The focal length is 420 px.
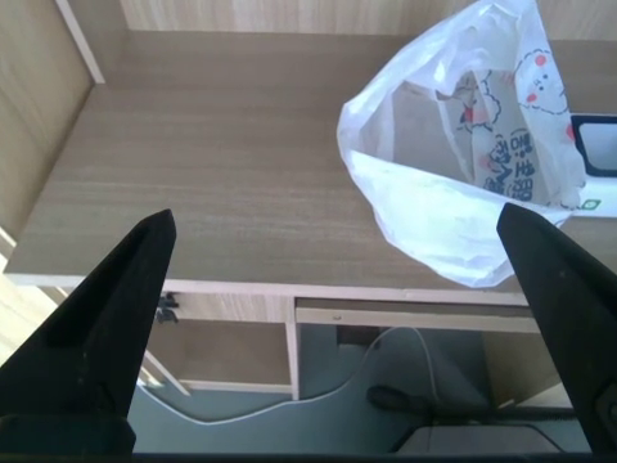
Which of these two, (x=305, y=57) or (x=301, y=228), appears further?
(x=305, y=57)

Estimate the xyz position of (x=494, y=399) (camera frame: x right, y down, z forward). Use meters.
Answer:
(0.454, 0.414, 1.058)

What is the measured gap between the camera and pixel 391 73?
48.9cm

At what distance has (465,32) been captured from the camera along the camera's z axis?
20.68 inches

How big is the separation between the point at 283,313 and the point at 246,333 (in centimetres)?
50.5

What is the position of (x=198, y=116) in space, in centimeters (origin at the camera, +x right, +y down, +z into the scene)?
(-15.6, -16.0, 59.5)

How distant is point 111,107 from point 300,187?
0.31 m

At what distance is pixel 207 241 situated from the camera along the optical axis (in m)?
0.48

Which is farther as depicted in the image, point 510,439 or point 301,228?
point 510,439

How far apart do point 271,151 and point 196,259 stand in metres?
0.18

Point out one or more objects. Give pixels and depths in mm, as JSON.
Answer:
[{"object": "bag", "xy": [464, 193], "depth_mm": 394}]

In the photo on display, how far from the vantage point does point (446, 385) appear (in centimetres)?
107.7

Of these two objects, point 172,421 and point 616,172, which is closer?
point 616,172

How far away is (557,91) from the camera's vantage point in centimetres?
48.8

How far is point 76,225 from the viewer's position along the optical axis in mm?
483

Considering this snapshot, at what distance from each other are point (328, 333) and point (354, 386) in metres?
0.15

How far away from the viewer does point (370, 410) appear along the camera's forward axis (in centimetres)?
103.9

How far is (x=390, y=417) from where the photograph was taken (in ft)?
3.38
